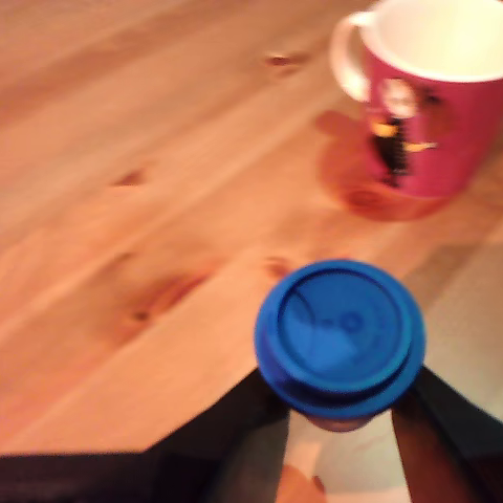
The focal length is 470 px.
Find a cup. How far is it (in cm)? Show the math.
Location: (340, 329)
Edge pixels: (281, 397), (397, 281)
Span in the image = sqrt((397 - 281)^2 + (397 - 281)^2) = 164 px
Actual span ≈ 3.4 cm
Distance = focal length * actual span / span in the image = 470 * 3.4 / 164 = 9.7 cm
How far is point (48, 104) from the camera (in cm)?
32.1
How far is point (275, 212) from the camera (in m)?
0.27
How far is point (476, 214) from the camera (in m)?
0.27
